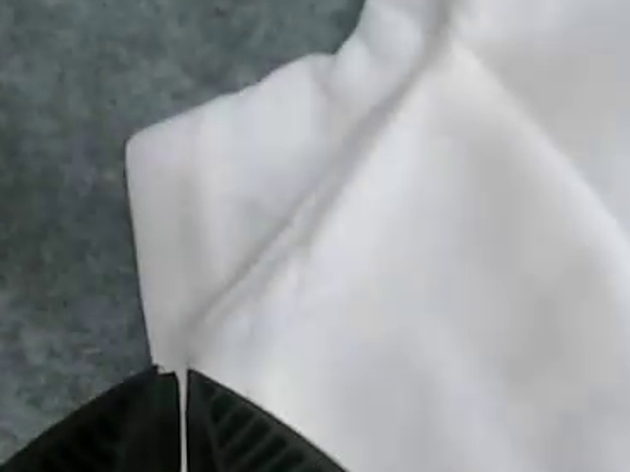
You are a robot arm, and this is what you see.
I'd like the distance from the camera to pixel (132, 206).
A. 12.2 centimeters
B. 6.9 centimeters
A. 12.2 centimeters

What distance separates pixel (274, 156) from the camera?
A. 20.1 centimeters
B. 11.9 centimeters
B. 11.9 centimeters

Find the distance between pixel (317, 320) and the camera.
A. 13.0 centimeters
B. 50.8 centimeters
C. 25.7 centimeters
A. 13.0 centimeters

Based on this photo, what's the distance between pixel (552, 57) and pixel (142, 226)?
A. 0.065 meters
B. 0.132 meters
A. 0.065 meters

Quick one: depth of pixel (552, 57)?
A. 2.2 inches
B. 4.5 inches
B. 4.5 inches

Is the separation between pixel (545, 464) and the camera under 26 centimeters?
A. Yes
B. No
A. Yes

